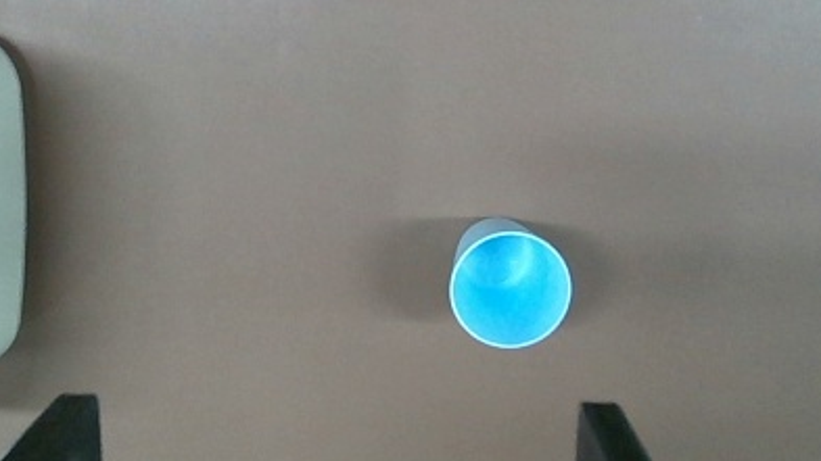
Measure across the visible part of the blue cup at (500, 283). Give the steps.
Physical size ≈ 8.4 cm
Edges: (452, 283), (571, 283)
Apparent size = 571 - 452 = 119 px
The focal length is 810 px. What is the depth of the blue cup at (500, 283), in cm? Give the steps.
Distance = focal length · physical size / apparent size = 810 · 8.4 / 119 = 57.2 cm
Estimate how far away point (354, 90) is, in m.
0.58
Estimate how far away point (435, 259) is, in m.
0.60
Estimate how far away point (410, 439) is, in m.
0.62
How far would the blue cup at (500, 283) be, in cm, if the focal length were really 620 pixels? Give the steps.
Distance = focal length · physical size / apparent size = 620 · 8.4 / 119 = 43.8 cm
